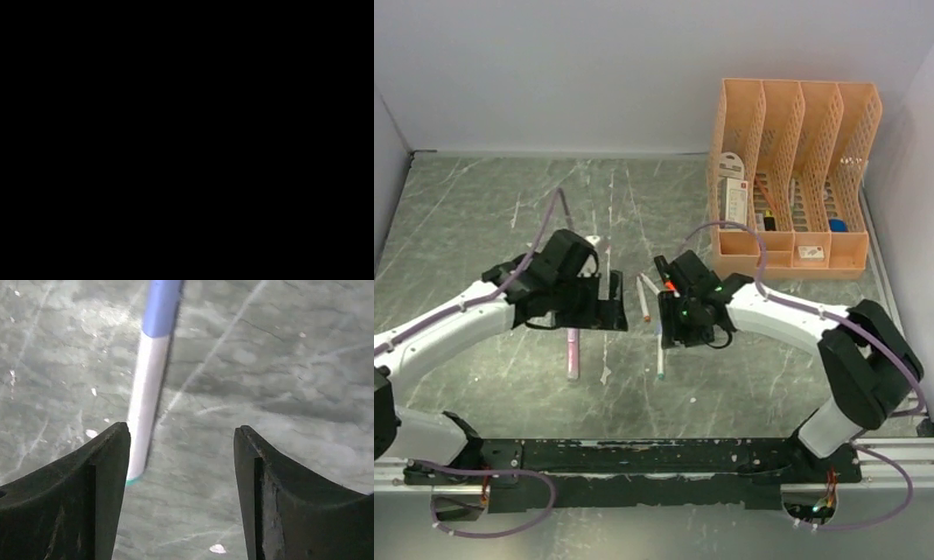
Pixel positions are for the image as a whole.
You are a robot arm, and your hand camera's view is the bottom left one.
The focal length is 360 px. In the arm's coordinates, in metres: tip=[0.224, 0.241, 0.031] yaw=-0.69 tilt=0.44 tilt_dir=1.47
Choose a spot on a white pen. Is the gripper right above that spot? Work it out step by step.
White pen: at (149, 379)
Going straight down, the gripper lands at: (197, 404)
Offset right in the image ≈ -0.022 m
Offset up in the image ≈ 0.013 m
Image right, in the arm's axes = (cos(yaw), sin(yaw)) = (cos(-0.69), sin(-0.69)) = (0.771, -0.637)
Image up, in the arm's axes = (-sin(yaw), cos(yaw)) = (0.637, 0.771)
Move = offset right × image right + offset up × image up = -0.022 × (0.771, -0.637) + 0.013 × (0.637, 0.771) = (-0.009, 0.024) m
Goal = tip + move = (0.224, 0.241) + (-0.009, 0.024) = (0.215, 0.265) m
Distance to move = √((-0.009)² + 0.024²) = 0.026 m
Lined up (within 0.02 m)? 0.026 ≥ 0.02, so no
